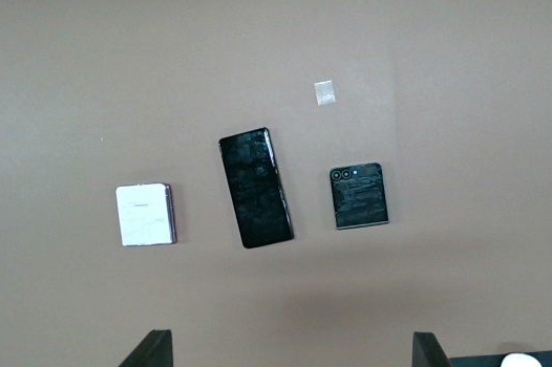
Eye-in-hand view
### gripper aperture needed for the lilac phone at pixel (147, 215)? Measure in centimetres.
7.9 cm

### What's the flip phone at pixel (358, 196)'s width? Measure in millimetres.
Around 69 mm, I'd say.

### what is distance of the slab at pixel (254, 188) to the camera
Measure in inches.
Looks like 22.0 in.

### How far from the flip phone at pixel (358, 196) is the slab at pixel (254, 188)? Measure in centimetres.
14.2 cm

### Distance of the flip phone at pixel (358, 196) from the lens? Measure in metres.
The camera is 0.551 m from the flip phone at pixel (358, 196).

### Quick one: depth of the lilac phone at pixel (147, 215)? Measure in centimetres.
56.6 cm from the camera.

